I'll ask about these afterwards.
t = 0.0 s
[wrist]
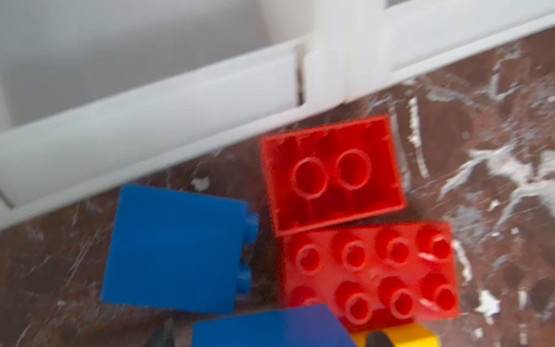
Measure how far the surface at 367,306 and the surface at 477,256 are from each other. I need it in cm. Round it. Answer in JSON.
{"answer_cm": 6}

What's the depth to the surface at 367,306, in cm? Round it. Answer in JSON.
{"answer_cm": 15}

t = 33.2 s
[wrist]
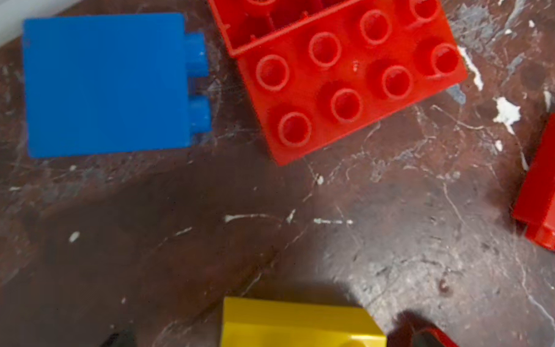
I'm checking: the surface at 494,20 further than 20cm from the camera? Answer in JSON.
{"answer": false}

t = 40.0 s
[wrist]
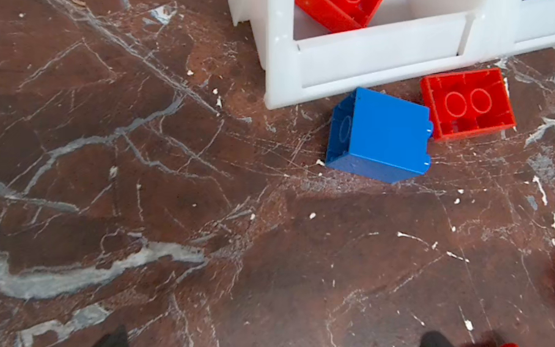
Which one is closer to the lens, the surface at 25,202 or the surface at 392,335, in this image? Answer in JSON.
{"answer": "surface at 25,202"}

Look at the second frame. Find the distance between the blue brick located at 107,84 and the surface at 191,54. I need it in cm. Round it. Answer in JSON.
{"answer_cm": 2}

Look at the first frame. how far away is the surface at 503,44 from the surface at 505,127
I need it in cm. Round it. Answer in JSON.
{"answer_cm": 4}

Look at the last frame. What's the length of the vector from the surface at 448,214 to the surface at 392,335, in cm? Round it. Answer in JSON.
{"answer_cm": 7}

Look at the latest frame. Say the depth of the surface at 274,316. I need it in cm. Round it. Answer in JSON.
{"answer_cm": 20}

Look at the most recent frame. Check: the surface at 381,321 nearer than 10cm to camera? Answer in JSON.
{"answer": false}

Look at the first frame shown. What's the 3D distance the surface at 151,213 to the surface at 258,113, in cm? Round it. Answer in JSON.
{"answer_cm": 4}

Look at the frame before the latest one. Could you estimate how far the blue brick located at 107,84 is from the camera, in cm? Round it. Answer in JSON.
{"answer_cm": 10}

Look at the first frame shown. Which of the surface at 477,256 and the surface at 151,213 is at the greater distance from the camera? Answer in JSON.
{"answer": "surface at 477,256"}

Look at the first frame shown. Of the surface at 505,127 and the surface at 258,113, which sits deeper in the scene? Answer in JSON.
{"answer": "surface at 505,127"}

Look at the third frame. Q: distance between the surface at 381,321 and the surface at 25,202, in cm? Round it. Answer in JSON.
{"answer_cm": 17}

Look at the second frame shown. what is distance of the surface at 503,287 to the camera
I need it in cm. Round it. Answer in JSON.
{"answer_cm": 15}

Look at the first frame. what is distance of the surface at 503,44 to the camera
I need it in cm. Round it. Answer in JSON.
{"answer_cm": 19}

